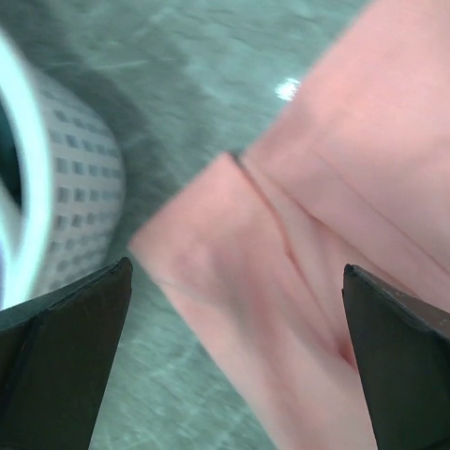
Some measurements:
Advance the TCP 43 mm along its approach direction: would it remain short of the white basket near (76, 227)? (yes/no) no
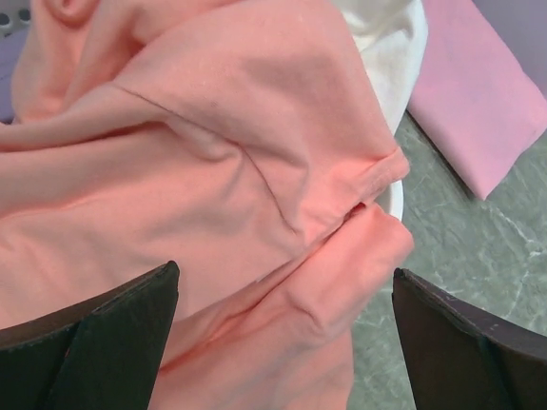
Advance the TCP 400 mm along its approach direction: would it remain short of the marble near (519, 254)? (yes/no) no
